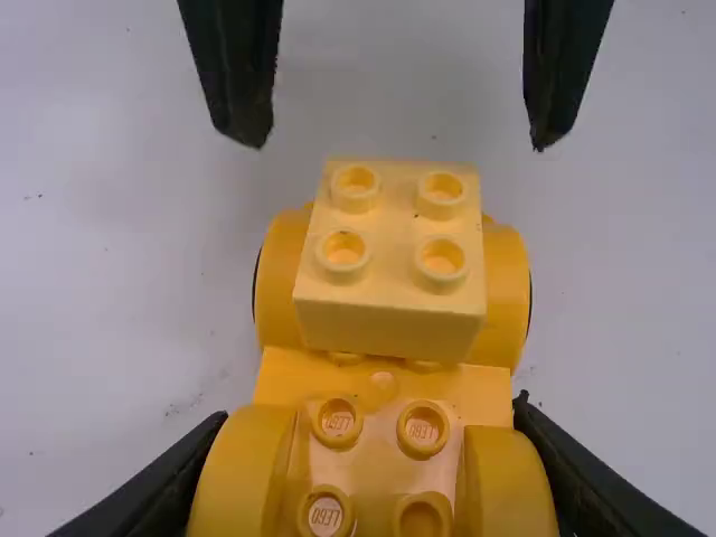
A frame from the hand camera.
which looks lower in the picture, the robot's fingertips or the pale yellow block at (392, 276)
the robot's fingertips

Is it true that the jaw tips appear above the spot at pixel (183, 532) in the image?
yes

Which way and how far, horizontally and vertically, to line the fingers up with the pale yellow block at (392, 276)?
right: 0.004m, up: 0.039m

